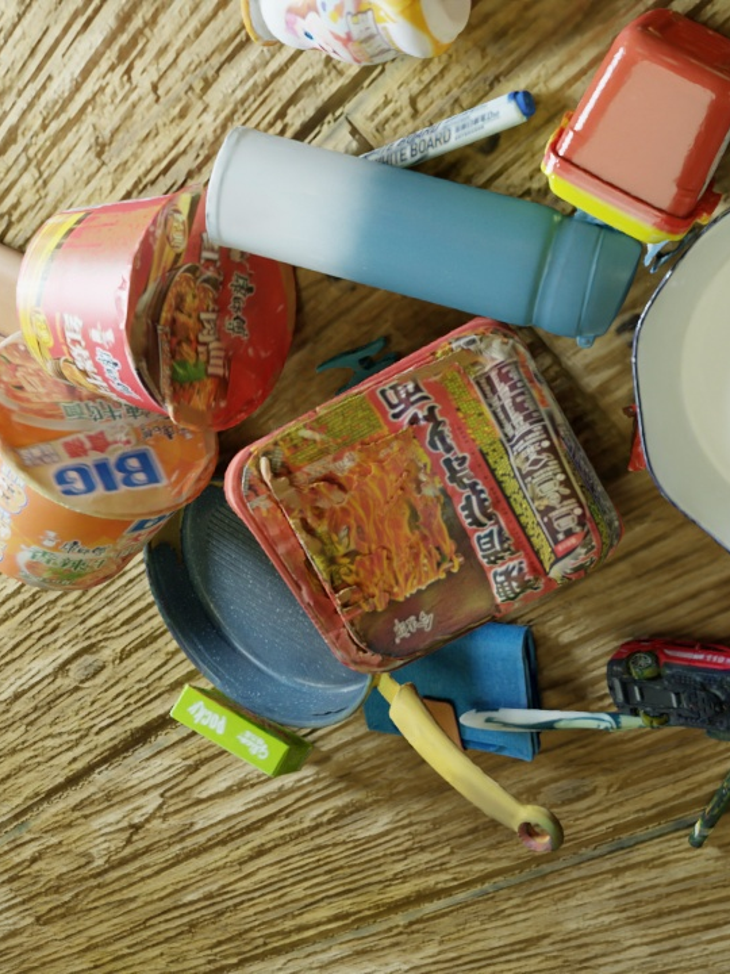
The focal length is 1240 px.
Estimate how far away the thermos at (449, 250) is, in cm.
64.2
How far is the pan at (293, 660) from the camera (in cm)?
81.5
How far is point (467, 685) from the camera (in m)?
0.841
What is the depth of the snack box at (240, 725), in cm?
91.5
